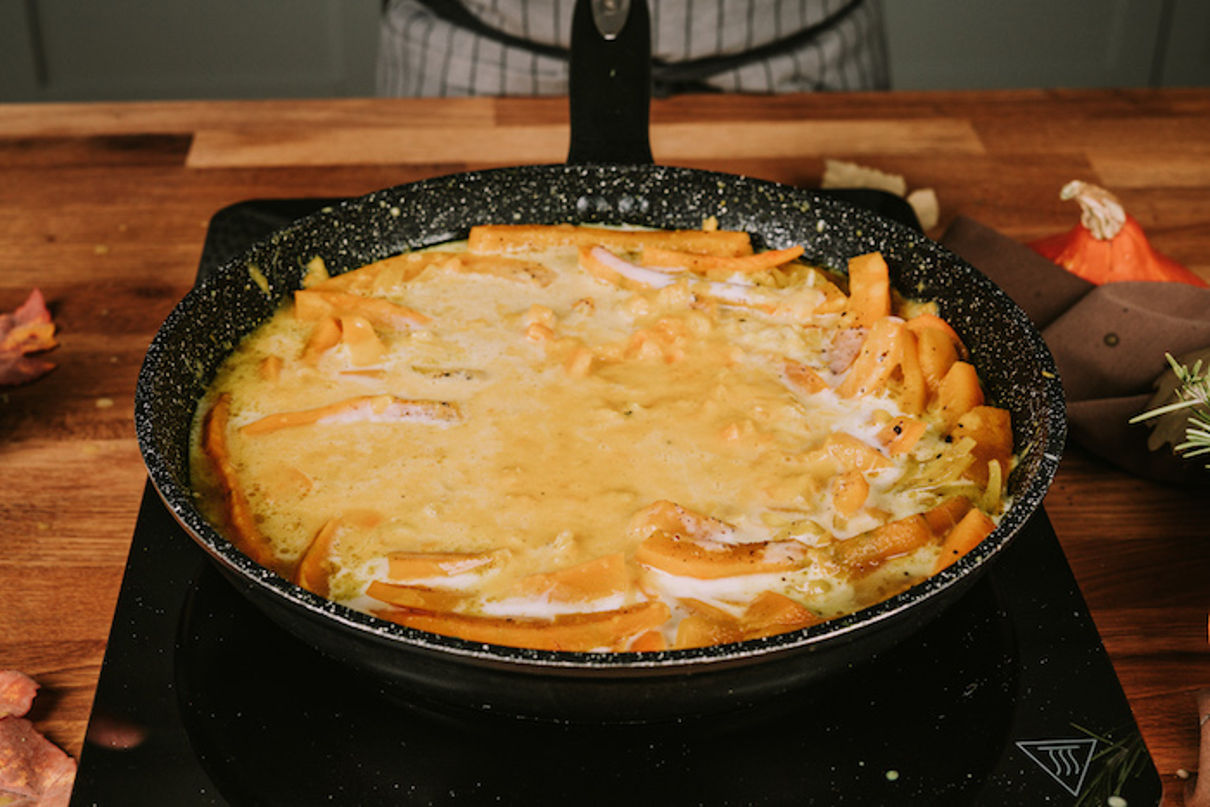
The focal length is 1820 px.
Question: What length does the speckled pan rim near [633, 208] have? Roughly is fine. Tell me briefly.
Answer: Roughly 11 in.

Question: Give me the range from the camera to the speckled pan rim near [633, 208]. Roughly is fine. Tell me briefly.
Answer: It's roughly 23 in from the lens.

